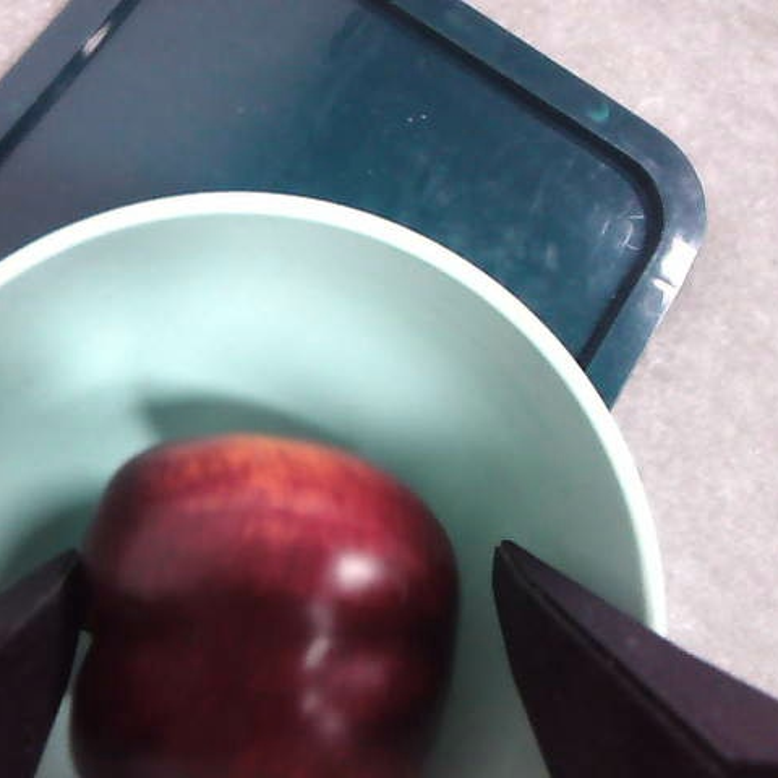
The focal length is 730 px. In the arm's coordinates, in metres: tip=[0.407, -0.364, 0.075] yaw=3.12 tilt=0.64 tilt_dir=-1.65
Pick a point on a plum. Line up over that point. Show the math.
Plum: pixel (265, 616)
Spot straight below the gripper: (298, 566)
Offset right in the image ≈ -0.006 m
Offset up in the image ≈ -0.008 m
Image right, in the arm's axes = (cos(yaw), sin(yaw)) = (cos(3.12), sin(3.12)) = (-1.000, 0.022)
Image up, in the arm's axes = (-sin(yaw), cos(yaw)) = (-0.022, -1.000)
Move = offset right × image right + offset up × image up = -0.006 × (-1.000, 0.022) + (-0.008) × (-0.022, -1.000) = (0.006, 0.008) m
Target = tip + move = (0.407, -0.364) + (0.006, 0.008) = (0.413, -0.356) m
Length of the move = √(0.006² + 0.008²) = 0.010 m
Already lined up (within 0.02 m)? 0.010 < 0.02, so yes
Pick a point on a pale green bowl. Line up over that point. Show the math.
Pale green bowl: pixel (248, 292)
Spot straight below the gripper: (298, 566)
Offset right in the image ≈ -0.008 m
Offset up in the image ≈ 0.048 m
Image right, in the arm's axes = (cos(yaw), sin(yaw)) = (cos(3.12), sin(3.12)) = (-1.000, 0.022)
Image up, in the arm's axes = (-sin(yaw), cos(yaw)) = (-0.022, -1.000)
Move = offset right × image right + offset up × image up = -0.008 × (-1.000, 0.022) + 0.048 × (-0.022, -1.000) = (0.007, -0.048) m
Target = tip + move = (0.407, -0.364) + (0.007, -0.048) = (0.414, -0.412) m
Length of the move = √(0.007² + (-0.048)²) = 0.049 m
Already lined up (within 0.02 m)? 0.049 ≥ 0.02, so no
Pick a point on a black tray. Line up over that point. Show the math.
Black tray: pixel (410, 114)
Spot straight below the gripper: (298, 566)
Offset right in the image ≈ 0.031 m
Offset up in the image ≈ 0.111 m
Image right, in the arm's axes = (cos(yaw), sin(yaw)) = (cos(3.12), sin(3.12)) = (-1.000, 0.022)
Image up, in the arm's axes = (-sin(yaw), cos(yaw)) = (-0.022, -1.000)
Move = offset right × image right + offset up × image up = 0.031 × (-1.000, 0.022) + 0.111 × (-0.022, -1.000) = (-0.033, -0.110) m
Target = tip + move = (0.407, -0.364) + (-0.033, -0.110) = (0.374, -0.474) m
Length of the move = √((-0.033)² + (-0.110)²) = 0.115 m
Already lined up (within 0.02 m)? 0.115 ≥ 0.02, so no
